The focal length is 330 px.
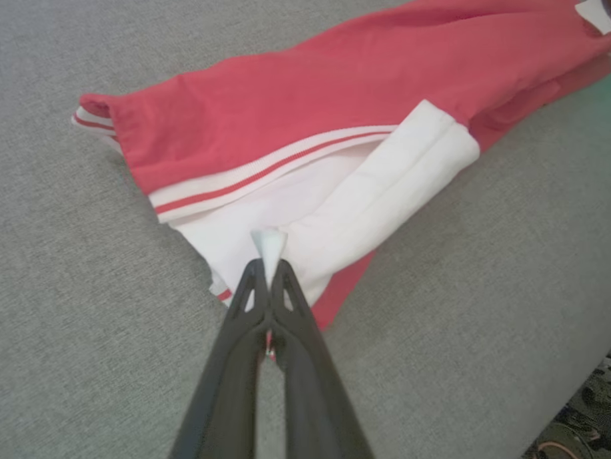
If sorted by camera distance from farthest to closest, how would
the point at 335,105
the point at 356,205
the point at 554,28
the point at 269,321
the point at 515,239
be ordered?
the point at 554,28, the point at 515,239, the point at 335,105, the point at 356,205, the point at 269,321

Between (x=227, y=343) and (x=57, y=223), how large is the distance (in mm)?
140

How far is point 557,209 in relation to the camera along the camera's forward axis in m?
0.25

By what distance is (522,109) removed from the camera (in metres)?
0.25

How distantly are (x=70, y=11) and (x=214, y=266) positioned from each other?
0.21 m

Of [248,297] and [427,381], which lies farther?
[427,381]

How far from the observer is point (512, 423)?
19.7 cm

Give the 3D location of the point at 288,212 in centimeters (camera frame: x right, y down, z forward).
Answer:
(-0.8, -0.8, 15.1)

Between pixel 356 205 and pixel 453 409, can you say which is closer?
pixel 356 205

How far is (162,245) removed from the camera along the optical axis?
0.530ft

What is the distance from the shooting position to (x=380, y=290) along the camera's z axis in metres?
0.19

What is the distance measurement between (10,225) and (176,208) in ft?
0.29

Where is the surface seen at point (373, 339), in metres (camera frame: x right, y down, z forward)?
(0.037, 0.060, 0.180)

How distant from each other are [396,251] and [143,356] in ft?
0.49

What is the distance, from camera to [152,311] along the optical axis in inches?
5.93

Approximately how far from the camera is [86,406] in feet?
0.43

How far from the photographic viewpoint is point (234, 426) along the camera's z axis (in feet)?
0.18

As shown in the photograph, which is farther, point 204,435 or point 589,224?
point 589,224

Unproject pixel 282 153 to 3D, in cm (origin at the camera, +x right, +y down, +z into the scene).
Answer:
(-1.2, -3.8, 16.5)

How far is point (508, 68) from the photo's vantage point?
21.9 centimetres

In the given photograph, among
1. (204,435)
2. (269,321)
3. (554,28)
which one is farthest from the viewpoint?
(554,28)

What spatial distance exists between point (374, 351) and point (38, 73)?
256 millimetres

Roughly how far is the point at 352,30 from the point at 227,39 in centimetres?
8.3
